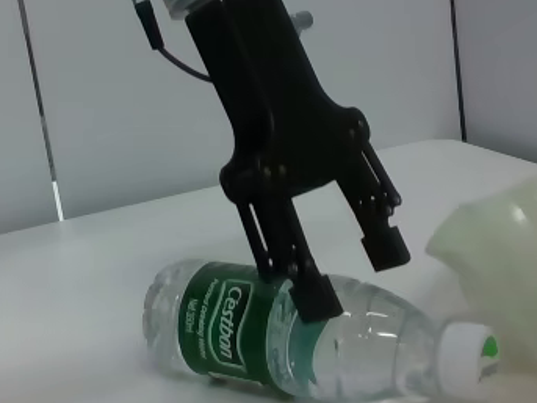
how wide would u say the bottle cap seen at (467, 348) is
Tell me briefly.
For the bottle cap seen at (467, 348), the width is 2.6cm.
